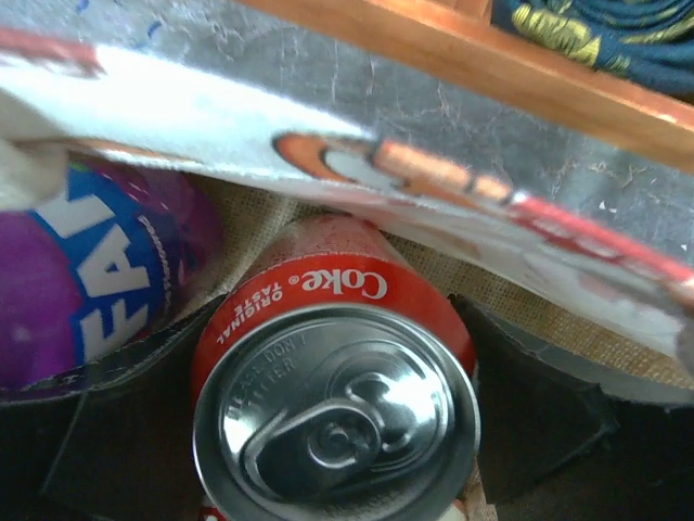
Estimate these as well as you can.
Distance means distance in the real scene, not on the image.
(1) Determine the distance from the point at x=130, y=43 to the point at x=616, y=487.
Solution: approximately 20.3 centimeters
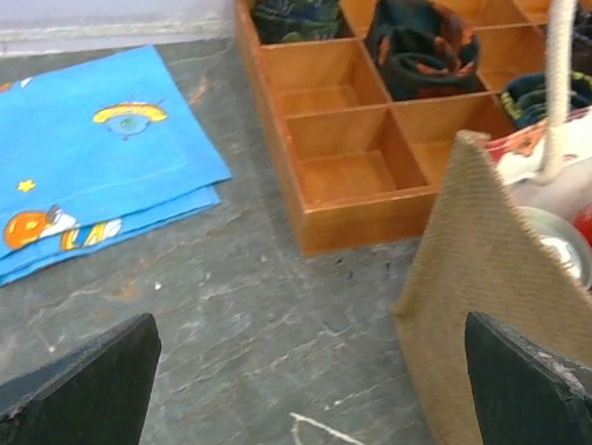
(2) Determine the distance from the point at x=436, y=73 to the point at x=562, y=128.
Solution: approximately 19.8 centimeters
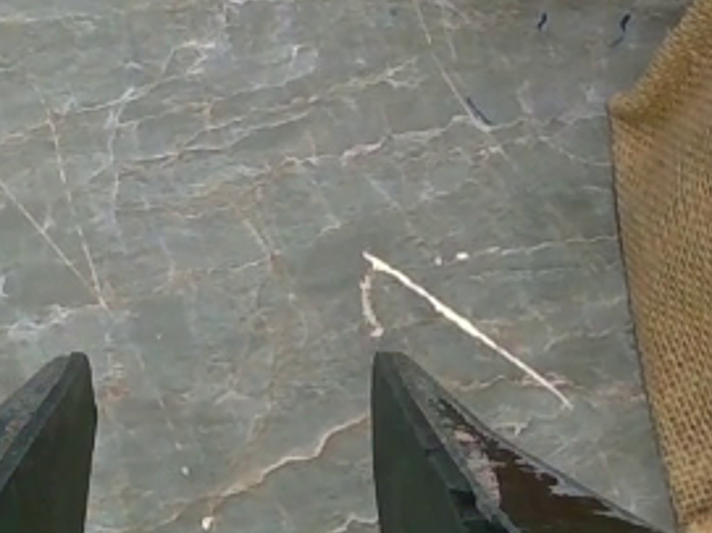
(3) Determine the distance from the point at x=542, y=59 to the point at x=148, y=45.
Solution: approximately 12.3 centimeters
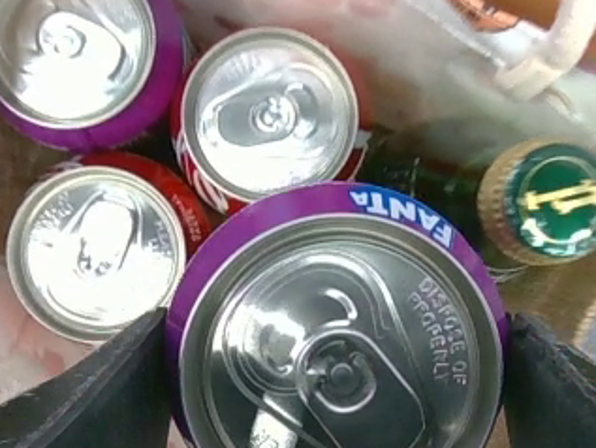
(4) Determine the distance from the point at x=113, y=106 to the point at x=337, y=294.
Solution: approximately 12.8 centimeters
